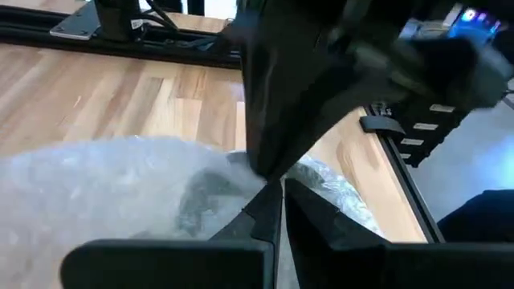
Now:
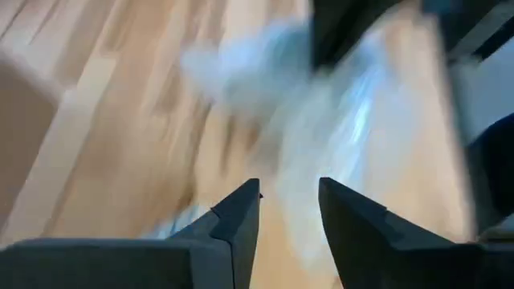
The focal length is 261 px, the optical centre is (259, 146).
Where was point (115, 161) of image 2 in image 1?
out of view
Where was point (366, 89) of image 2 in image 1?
hidden
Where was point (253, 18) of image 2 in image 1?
[185, 139]
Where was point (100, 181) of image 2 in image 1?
out of view
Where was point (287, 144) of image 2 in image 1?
out of view
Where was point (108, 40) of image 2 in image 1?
out of view
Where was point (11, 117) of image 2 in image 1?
out of view
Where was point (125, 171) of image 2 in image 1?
out of view
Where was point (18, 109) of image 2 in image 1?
out of view
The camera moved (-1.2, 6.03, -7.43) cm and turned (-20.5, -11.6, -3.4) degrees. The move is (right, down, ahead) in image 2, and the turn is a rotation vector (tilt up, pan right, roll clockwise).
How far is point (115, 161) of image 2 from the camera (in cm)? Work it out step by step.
In image 1: out of view, so can't triangulate
Depth by eye ≈ 27.3 cm
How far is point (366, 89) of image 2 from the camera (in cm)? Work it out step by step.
In image 1: hidden, so can't triangulate
Depth by eye ≈ 31.1 cm
